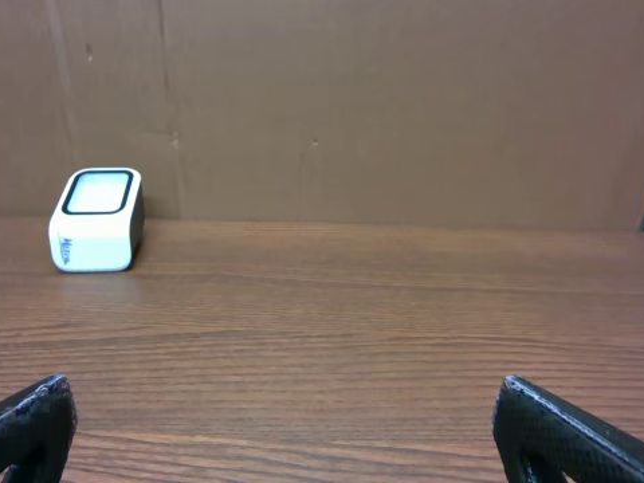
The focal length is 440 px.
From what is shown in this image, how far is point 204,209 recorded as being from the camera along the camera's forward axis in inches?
25.13

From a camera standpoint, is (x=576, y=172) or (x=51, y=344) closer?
(x=51, y=344)

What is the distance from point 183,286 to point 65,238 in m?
0.142

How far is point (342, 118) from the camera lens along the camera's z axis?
0.591 metres

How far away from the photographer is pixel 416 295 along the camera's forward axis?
48.1 cm

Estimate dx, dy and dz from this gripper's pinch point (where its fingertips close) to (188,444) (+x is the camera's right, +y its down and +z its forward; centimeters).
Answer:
(-8.2, 10.5, 19.6)

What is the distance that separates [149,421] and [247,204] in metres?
0.382

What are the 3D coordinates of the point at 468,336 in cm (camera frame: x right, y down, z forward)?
(13.7, 8.9, 42.3)

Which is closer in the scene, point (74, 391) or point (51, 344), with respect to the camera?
point (74, 391)

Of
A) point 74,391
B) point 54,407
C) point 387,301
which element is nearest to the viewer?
point 54,407

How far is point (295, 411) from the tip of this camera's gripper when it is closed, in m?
0.248

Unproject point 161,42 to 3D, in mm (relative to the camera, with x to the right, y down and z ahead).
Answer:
(-205, -255, 536)

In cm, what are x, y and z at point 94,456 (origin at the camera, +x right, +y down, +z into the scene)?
(-15.1, 14.3, 27.5)

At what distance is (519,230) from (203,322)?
1.587 ft

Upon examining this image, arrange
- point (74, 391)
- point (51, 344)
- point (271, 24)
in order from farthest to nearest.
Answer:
1. point (271, 24)
2. point (51, 344)
3. point (74, 391)

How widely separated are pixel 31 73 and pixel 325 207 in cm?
44.0

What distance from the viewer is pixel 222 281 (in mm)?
485

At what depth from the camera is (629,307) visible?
0.487m

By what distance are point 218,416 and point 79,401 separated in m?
0.108

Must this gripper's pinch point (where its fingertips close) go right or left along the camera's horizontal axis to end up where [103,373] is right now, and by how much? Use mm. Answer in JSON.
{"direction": "left", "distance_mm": 171}

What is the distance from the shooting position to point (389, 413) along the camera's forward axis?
0.330m

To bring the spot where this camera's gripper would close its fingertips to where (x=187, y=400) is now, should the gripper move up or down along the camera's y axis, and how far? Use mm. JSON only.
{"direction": "down", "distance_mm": 88}

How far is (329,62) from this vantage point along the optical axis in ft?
1.833

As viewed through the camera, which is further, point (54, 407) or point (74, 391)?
point (74, 391)

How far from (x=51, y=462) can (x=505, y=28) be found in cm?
62.7

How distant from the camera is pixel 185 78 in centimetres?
55.7

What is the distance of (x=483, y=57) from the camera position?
1.857ft
